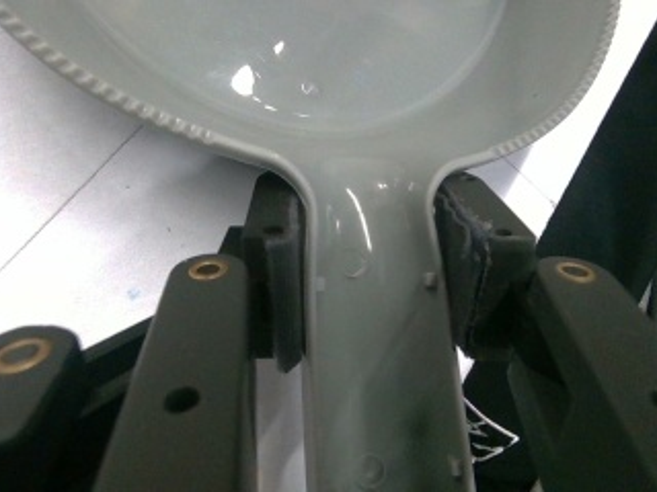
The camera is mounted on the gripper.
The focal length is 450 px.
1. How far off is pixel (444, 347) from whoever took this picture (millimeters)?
Approximately 84 mm
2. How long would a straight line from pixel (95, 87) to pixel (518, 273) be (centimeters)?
Approximately 8.0 cm
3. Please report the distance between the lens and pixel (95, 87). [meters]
Approximately 0.077 m
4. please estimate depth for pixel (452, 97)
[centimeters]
Approximately 12.1 cm
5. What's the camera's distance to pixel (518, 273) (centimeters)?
Approximately 7.7 cm
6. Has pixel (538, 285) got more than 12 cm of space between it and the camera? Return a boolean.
False
